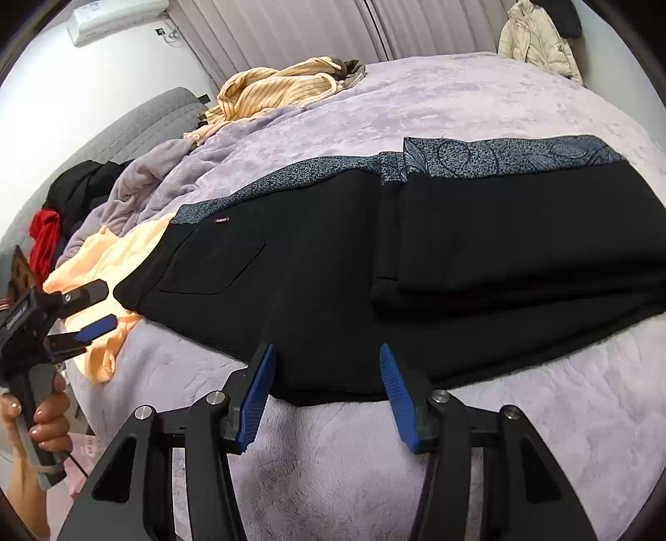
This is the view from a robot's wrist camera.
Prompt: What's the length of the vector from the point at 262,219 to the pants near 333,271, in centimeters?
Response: 11.8 centimetres

